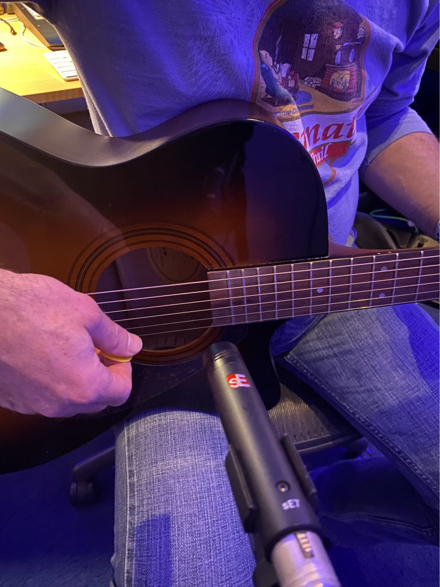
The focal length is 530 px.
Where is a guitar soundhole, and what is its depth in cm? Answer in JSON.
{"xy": [157, 297], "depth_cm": 47.9}
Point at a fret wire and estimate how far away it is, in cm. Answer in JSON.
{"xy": [330, 285], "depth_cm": 49.5}
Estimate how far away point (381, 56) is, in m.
0.550
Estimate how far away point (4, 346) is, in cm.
37.9
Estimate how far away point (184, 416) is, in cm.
50.9
